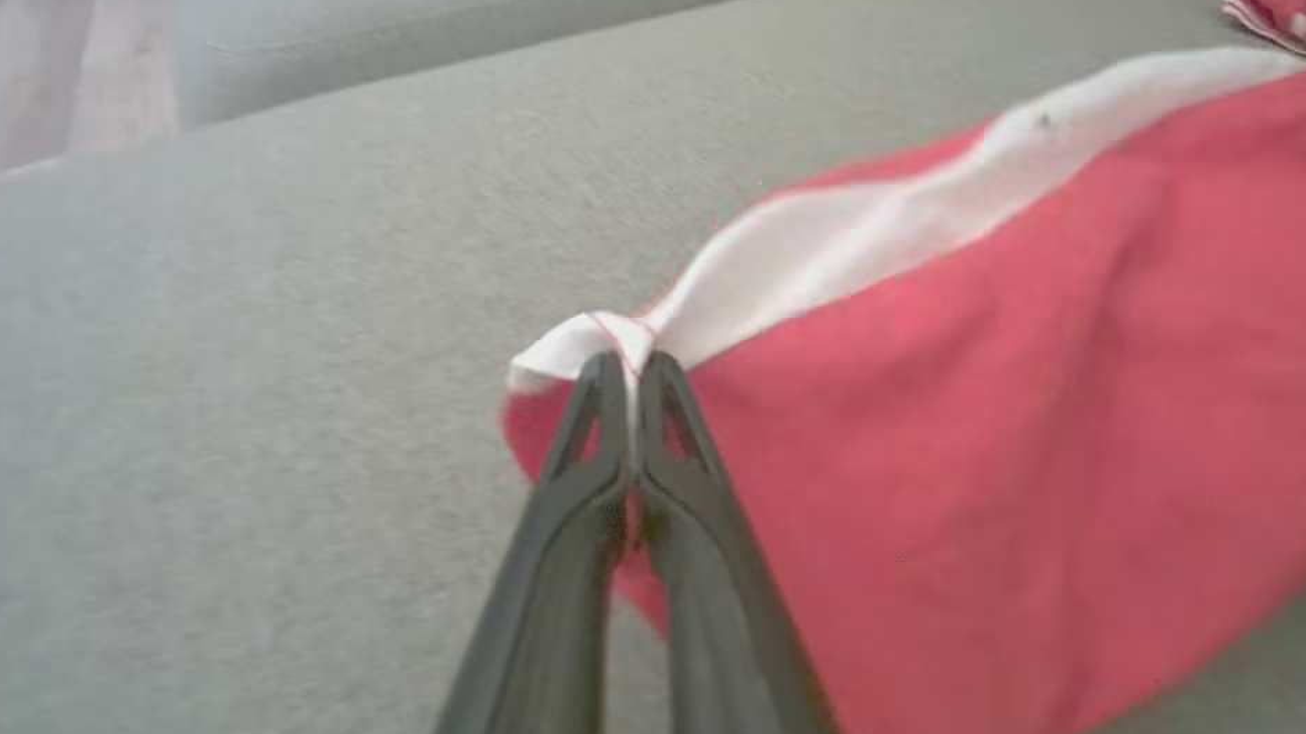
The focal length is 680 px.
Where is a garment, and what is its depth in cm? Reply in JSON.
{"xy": [1094, 348], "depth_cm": 13.8}
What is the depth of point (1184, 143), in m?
0.19
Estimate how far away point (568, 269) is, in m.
0.22
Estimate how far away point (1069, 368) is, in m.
0.13
